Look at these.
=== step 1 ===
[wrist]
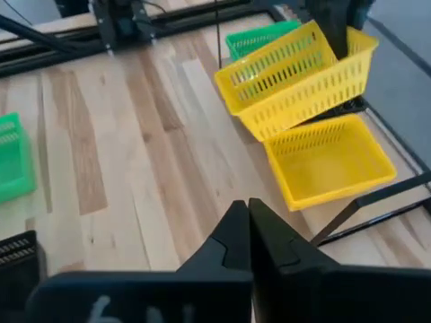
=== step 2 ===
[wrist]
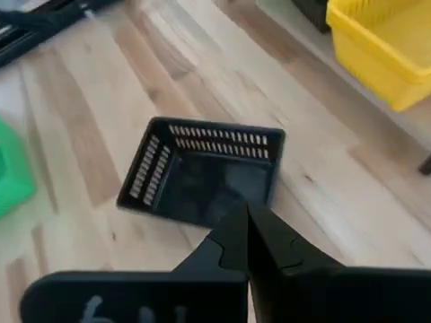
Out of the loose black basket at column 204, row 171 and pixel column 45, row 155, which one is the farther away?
pixel column 45, row 155
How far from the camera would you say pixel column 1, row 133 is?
about 0.415 m
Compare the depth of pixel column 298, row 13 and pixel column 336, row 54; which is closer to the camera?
pixel column 336, row 54
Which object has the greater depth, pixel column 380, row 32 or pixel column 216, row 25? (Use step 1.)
pixel column 380, row 32
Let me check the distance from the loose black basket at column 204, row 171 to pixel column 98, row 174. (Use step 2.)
about 0.153 m
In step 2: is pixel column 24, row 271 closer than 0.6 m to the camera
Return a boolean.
true
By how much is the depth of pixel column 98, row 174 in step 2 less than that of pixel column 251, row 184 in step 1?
0.111 m
